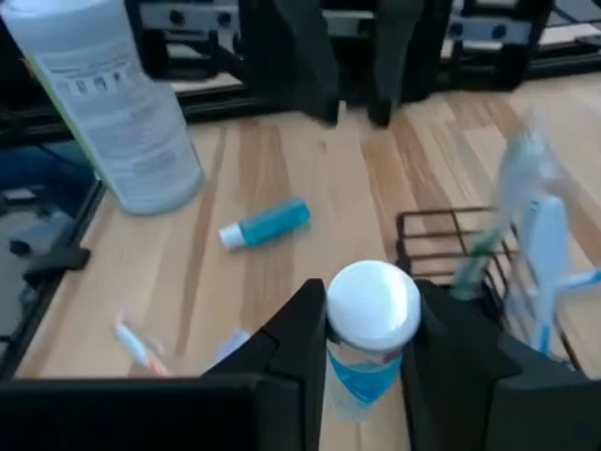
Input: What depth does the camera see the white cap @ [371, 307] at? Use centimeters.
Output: 9.1 cm
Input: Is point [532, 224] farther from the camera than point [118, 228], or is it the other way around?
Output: Point [118, 228]
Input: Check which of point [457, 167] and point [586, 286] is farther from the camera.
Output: Point [457, 167]
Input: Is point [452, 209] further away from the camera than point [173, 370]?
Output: Yes
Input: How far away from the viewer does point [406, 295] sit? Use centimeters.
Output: 9.2 cm
